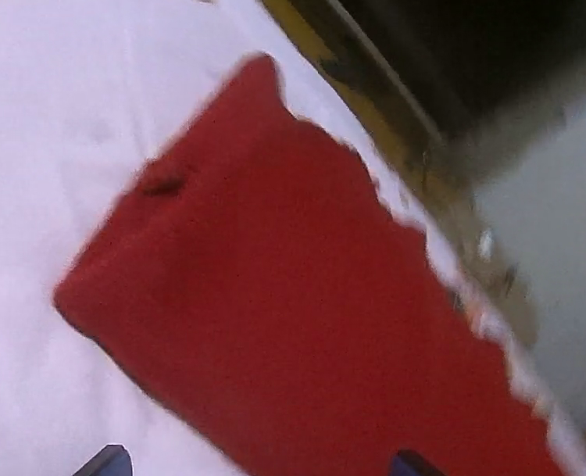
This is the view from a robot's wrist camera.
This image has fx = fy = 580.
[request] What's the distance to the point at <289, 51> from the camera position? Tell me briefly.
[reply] The point at <289, 51> lies at roughly 0.413 meters from the camera.
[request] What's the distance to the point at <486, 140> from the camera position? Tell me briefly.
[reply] The point at <486, 140> lies at roughly 1.041 meters from the camera.
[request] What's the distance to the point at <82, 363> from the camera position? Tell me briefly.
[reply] The point at <82, 363> lies at roughly 0.156 meters from the camera.
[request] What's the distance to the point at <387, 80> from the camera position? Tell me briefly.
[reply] The point at <387, 80> lies at roughly 0.889 meters from the camera.
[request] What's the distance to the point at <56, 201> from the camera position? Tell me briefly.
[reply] The point at <56, 201> lies at roughly 0.172 meters from the camera.
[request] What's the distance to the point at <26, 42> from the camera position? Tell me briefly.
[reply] The point at <26, 42> lies at roughly 0.188 meters from the camera.
